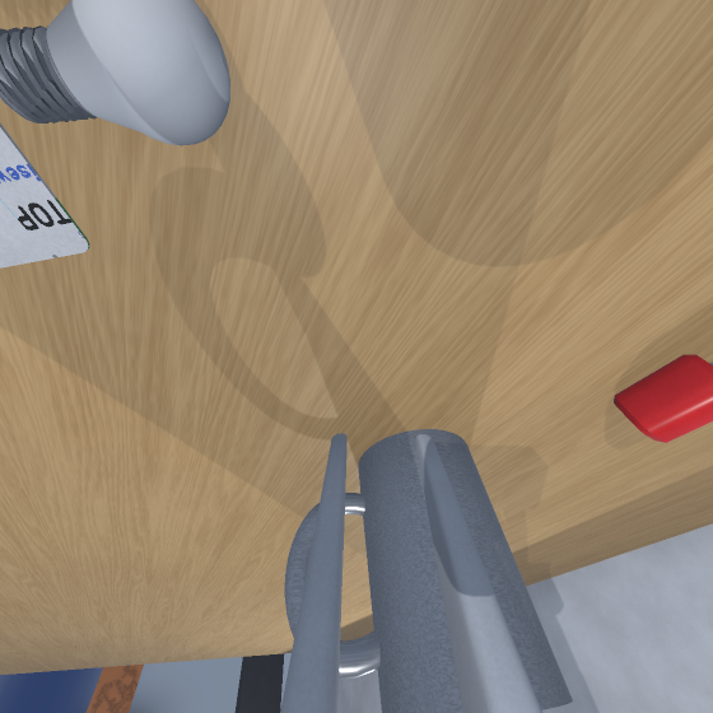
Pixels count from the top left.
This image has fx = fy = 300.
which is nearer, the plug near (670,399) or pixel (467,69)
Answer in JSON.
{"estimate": "pixel (467,69)"}

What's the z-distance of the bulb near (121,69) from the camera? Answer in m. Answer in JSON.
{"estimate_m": 0.044}

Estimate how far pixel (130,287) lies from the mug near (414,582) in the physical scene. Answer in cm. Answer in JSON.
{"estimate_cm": 13.9}

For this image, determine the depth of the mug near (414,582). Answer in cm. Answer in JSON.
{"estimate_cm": 10.9}

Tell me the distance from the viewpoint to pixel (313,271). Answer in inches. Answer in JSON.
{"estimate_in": 3.6}

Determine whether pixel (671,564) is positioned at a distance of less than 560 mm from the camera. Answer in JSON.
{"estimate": true}

